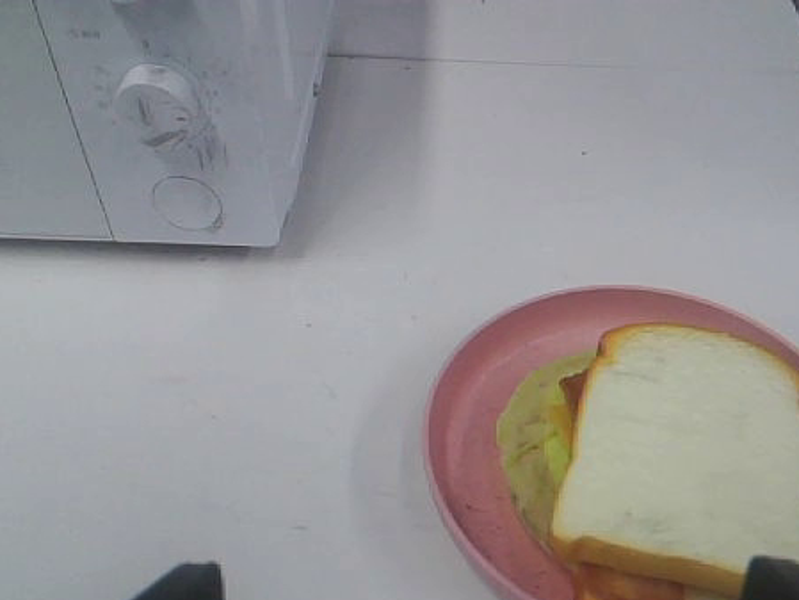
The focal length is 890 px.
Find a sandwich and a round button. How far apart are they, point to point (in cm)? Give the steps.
Sandwich: at (657, 449), depth ~ 38.5 cm
Round button: at (187, 203), depth ~ 49.1 cm
Gap across the image ~ 27.0 cm
Depth gap = 49.1 - 38.5 = 10.6 cm
Distance = sqrt(gap across the image**2 + depth gap**2) = sqrt(27.0**2 + 10.6**2) = 29.0 cm
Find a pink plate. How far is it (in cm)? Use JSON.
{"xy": [547, 328], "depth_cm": 48.3}
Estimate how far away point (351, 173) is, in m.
0.594
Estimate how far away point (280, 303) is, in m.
0.510
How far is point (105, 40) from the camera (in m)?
0.421
